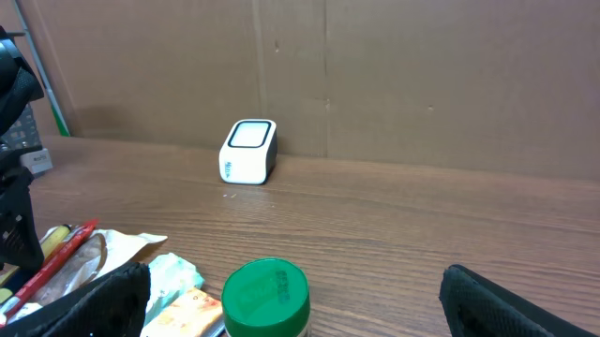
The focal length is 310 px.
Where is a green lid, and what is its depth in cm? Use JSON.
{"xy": [265, 300], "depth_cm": 22.0}
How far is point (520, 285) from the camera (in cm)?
32.0
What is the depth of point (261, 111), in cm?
67.6
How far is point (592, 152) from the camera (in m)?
0.491
